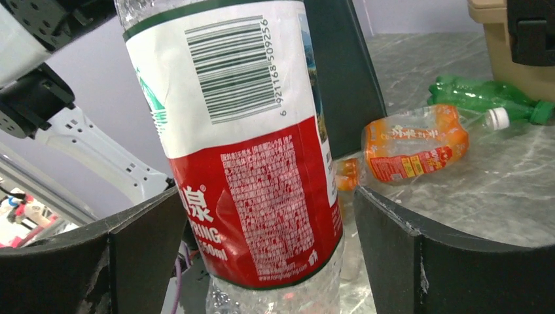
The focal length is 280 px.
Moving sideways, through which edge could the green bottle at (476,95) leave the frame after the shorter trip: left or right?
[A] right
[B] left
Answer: A
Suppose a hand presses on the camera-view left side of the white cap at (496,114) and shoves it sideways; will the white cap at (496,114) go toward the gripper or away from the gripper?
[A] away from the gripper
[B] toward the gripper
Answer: A
